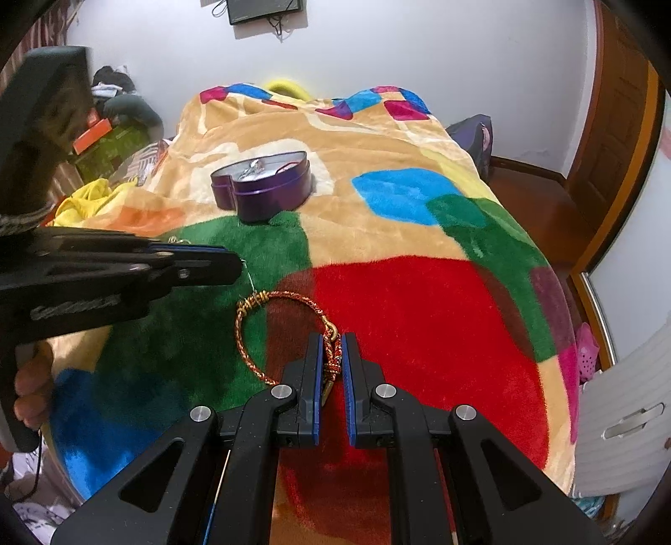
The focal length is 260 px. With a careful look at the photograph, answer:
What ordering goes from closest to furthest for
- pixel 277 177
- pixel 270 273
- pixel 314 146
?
pixel 270 273 < pixel 277 177 < pixel 314 146

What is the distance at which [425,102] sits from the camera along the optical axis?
1.200 m

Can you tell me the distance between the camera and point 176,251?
11.0 centimetres

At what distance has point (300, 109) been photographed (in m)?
0.640

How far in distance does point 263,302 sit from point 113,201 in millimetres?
279

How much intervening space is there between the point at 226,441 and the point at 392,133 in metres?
0.646

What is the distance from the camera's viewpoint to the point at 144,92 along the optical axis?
1.105 m

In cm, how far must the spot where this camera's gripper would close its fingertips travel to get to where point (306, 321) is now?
2.0

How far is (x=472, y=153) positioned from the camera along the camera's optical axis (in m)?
1.098

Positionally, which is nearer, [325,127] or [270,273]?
[270,273]

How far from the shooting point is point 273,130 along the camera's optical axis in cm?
34.2

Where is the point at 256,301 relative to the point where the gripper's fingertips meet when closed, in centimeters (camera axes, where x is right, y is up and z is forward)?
(-4.3, 2.2, 2.2)

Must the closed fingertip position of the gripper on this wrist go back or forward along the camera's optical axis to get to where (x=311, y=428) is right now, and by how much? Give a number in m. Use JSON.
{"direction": "back", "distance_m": 0.062}

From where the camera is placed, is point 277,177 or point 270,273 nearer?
point 270,273

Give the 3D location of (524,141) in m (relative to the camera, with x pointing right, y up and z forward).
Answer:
(1.375, 0.946, 1.223)

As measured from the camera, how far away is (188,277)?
11.3cm

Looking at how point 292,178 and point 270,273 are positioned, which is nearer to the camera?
point 270,273

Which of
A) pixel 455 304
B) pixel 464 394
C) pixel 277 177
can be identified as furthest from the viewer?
pixel 277 177

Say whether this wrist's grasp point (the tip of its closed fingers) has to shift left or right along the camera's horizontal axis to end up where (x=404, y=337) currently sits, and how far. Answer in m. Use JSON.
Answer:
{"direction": "right", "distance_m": 0.038}

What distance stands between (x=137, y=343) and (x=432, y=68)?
1.669 m

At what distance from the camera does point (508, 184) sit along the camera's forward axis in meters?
1.303

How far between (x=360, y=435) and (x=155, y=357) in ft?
0.415

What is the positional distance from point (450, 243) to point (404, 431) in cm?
14.2

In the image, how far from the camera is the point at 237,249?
18.6 cm

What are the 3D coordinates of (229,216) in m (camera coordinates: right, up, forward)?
(-0.091, 0.057, 0.225)

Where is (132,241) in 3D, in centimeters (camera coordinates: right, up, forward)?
(-11.1, 2.1, 11.7)

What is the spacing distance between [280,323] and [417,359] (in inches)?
2.96
